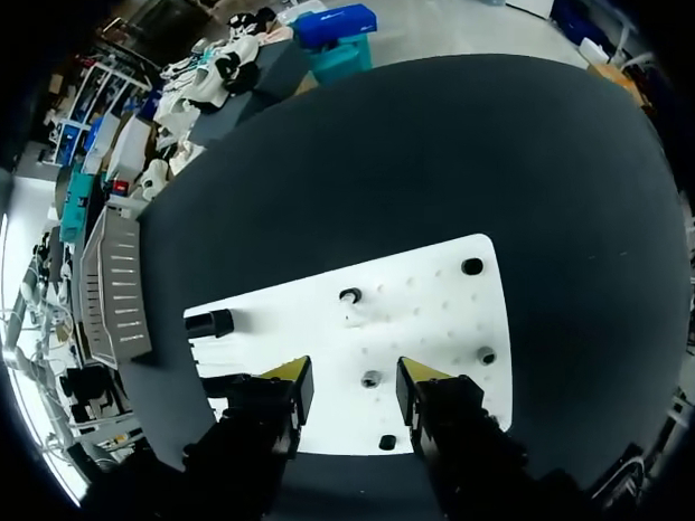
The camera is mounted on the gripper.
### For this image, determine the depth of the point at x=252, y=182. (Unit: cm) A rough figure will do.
20 cm

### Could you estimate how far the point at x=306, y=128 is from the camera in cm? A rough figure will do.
19 cm

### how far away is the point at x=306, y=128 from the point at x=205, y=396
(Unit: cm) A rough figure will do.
32 cm

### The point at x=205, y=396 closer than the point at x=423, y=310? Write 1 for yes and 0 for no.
0

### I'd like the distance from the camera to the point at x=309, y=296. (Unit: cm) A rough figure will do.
17 cm

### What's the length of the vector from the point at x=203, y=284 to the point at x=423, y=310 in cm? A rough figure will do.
21 cm

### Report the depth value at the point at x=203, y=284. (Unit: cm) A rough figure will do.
21 cm

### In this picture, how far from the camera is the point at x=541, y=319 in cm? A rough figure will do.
12 cm

